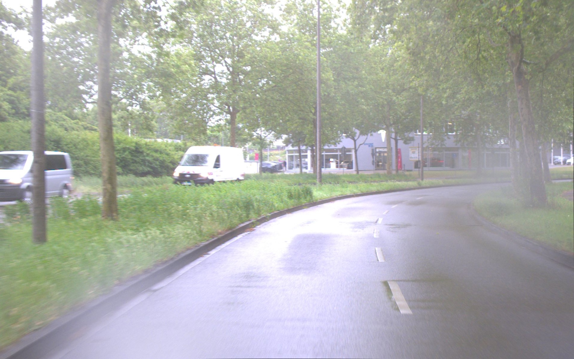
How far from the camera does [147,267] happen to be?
501 inches

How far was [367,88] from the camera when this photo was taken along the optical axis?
7906 cm

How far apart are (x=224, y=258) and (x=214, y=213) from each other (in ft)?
18.2

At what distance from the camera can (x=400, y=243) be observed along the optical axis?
2001cm

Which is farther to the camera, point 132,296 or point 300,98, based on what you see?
point 300,98

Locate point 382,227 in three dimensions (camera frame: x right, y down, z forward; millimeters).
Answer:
(2393, 1256, 25223)

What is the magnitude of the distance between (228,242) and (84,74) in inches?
1471

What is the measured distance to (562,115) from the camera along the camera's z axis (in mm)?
44825

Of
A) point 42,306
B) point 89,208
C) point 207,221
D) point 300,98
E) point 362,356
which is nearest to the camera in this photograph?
point 362,356

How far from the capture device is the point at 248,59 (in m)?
66.2

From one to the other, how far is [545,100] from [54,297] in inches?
1193

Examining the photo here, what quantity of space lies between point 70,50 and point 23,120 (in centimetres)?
1173

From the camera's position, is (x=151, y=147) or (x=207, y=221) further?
(x=151, y=147)

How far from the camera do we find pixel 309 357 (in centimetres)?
824

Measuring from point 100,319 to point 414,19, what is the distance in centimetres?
2262

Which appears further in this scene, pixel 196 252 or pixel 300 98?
pixel 300 98

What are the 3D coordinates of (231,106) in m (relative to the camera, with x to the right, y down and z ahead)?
(-3.43, -4.38, 65.49)

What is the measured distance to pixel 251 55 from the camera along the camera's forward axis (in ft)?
229

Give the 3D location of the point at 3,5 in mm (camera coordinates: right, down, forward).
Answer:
(-10789, -6455, 39182)

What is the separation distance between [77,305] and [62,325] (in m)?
0.87

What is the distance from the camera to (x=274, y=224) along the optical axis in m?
25.5

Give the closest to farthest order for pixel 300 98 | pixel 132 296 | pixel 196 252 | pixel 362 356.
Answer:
1. pixel 362 356
2. pixel 132 296
3. pixel 196 252
4. pixel 300 98

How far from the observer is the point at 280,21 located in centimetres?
7069
